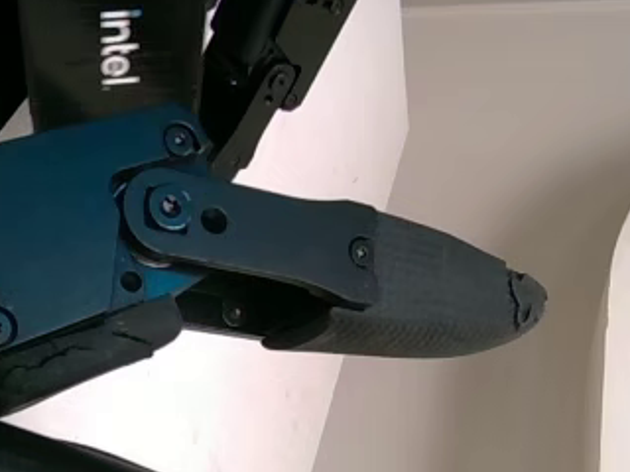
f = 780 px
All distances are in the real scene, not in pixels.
### distance from the spot at pixel (321, 113) to the spot at pixel (144, 406)? No need to be exact.
37 cm.

### distance from the spot at pixel (459, 406) to the spot at pixel (467, 63)? No need to be exact.
58 cm.

### distance from the spot at pixel (475, 170) to the spot at pixel (457, 453)? No need to be exact.
41 cm.

### Out of the spot at pixel (457, 453) and the spot at pixel (467, 63), which one is the farther away?
The spot at pixel (467, 63).

